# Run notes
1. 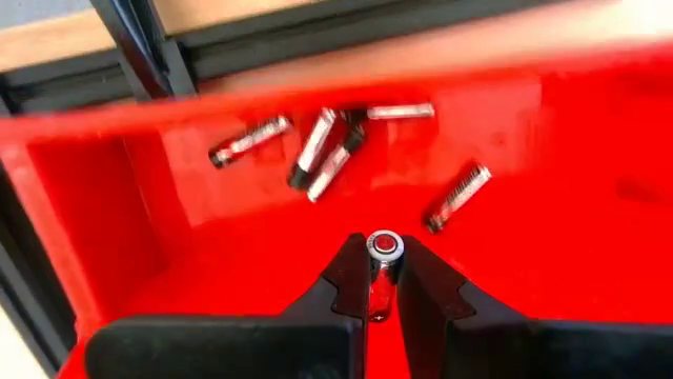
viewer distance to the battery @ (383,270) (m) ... 0.094
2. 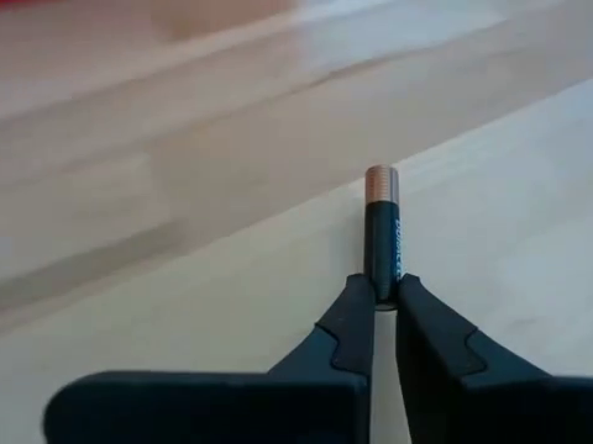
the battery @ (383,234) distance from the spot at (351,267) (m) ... 0.019
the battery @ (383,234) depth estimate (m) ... 0.107
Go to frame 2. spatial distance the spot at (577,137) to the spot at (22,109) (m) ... 0.208
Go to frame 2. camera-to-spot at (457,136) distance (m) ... 0.147
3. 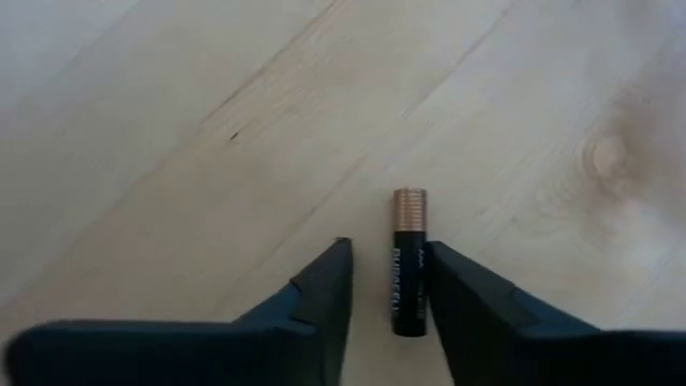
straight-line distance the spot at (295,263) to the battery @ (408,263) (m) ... 0.032
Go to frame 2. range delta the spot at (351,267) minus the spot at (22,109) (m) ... -0.029
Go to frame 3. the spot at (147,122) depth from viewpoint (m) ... 0.103
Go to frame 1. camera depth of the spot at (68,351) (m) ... 0.184
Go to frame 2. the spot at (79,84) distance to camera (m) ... 0.157
